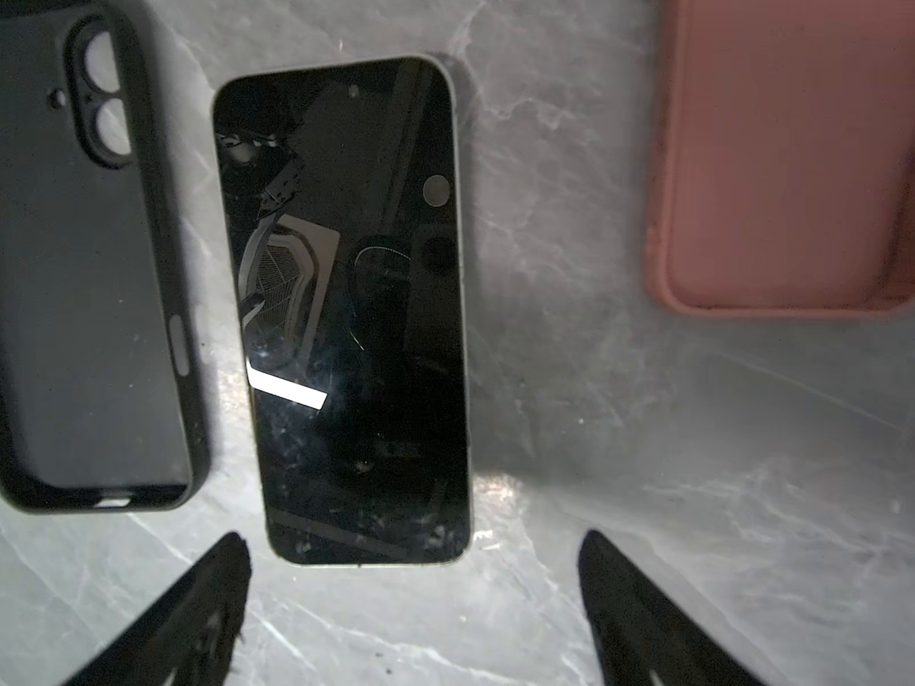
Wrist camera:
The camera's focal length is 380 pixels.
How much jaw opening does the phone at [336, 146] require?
0.070 m

